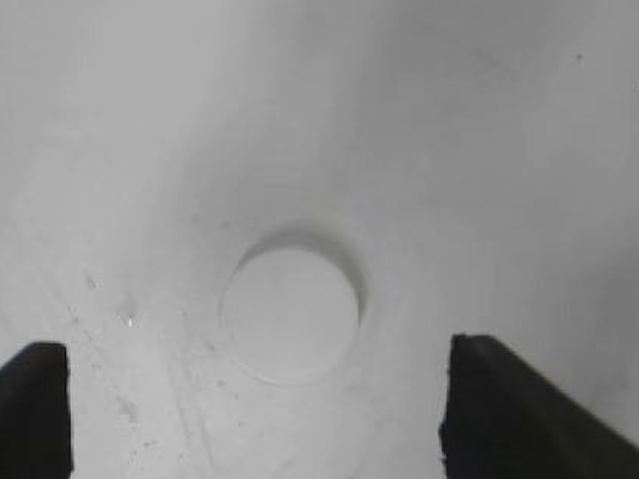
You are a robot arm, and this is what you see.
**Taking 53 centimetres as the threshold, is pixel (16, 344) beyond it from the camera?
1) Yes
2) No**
2)

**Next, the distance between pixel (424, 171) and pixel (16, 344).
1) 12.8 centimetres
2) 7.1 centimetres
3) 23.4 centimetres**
1)

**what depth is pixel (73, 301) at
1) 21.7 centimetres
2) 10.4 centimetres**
1)

